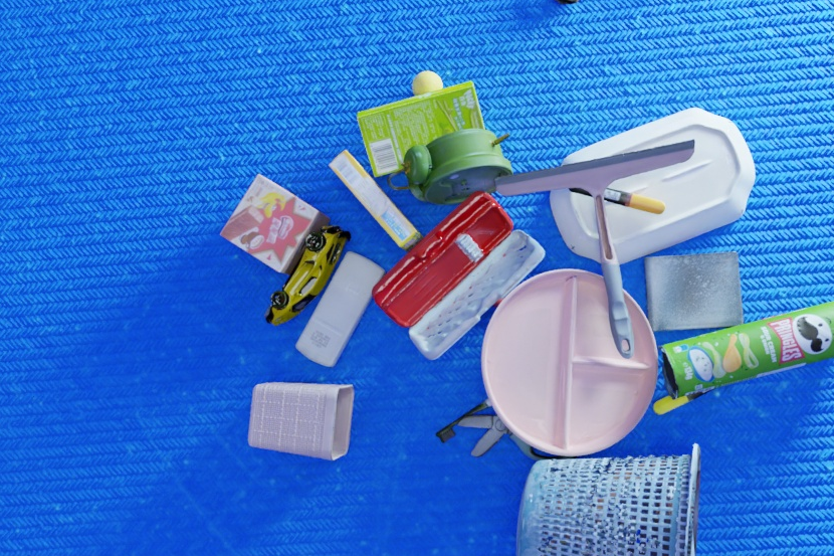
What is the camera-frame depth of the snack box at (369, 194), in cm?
117.5
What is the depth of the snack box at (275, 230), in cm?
118.7
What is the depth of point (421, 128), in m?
1.179
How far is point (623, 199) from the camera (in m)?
1.147
